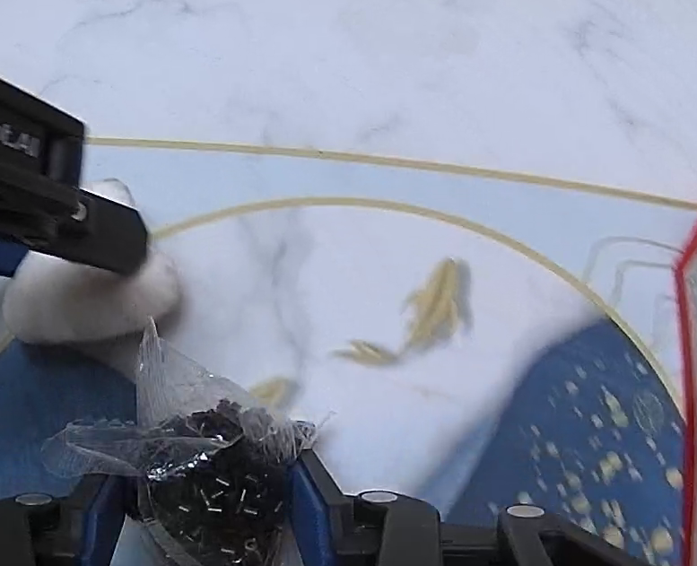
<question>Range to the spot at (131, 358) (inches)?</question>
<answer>That's 7.7 in.</answer>
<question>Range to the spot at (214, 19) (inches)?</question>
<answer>That's 11.3 in.</answer>
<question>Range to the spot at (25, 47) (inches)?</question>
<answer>That's 11.0 in.</answer>
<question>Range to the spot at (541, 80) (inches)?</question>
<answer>That's 10.6 in.</answer>
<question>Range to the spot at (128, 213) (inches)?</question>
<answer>That's 6.9 in.</answer>
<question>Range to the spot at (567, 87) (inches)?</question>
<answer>That's 10.5 in.</answer>
